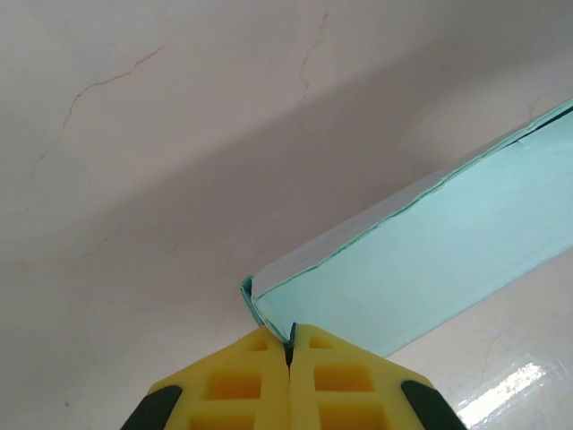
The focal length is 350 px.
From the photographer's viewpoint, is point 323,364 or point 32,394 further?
point 32,394

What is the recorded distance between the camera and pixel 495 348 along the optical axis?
8.18 inches

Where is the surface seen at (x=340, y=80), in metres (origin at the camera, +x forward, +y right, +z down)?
(0.252, 0.038, -0.096)

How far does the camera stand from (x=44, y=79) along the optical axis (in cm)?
24.0

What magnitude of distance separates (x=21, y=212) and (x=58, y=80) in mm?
95

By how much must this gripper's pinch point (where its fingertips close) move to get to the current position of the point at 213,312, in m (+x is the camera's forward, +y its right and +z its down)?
(0.112, -0.044, 0.022)

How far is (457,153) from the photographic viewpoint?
0.789ft

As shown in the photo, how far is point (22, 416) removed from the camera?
0.19m

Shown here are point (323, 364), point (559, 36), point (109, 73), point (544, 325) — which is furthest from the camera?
point (559, 36)

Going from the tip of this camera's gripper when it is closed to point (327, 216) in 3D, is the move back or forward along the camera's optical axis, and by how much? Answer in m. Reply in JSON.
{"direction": "forward", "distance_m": 0.131}

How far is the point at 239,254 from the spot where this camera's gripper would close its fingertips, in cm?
12.6

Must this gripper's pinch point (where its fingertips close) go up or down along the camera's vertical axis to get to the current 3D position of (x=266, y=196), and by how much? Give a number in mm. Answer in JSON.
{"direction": "up", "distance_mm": 46}

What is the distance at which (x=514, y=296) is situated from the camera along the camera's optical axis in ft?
0.71

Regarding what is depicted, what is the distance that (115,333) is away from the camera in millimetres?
200

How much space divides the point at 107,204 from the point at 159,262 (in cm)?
5.0

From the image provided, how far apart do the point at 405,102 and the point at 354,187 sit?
76 millimetres

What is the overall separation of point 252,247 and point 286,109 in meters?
0.10

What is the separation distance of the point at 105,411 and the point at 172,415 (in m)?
0.17

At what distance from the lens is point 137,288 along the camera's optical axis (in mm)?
207

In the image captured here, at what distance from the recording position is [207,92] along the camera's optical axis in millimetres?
243

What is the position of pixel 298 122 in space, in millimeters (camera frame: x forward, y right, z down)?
(241, 8, -63)

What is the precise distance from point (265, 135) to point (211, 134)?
3.6 centimetres

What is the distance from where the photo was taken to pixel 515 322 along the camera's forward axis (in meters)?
0.21

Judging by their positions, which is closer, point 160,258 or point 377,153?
point 160,258

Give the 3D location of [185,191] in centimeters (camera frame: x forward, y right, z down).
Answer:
(22.4, -6.4, -1.5)

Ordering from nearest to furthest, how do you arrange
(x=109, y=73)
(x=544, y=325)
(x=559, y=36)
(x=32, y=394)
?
(x=32, y=394) < (x=544, y=325) < (x=109, y=73) < (x=559, y=36)

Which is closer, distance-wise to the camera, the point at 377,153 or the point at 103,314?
the point at 103,314
